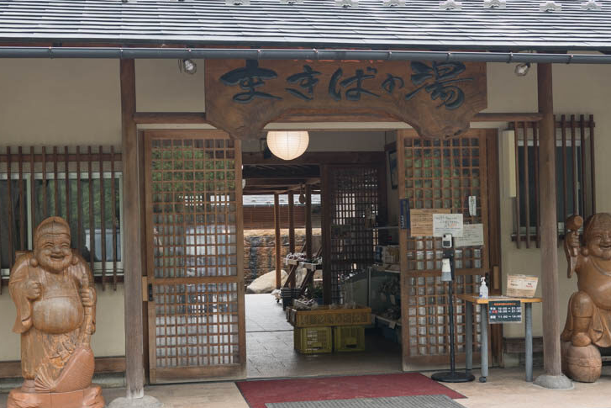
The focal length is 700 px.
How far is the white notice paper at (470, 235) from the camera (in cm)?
709.0
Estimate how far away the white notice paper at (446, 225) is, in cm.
691.0
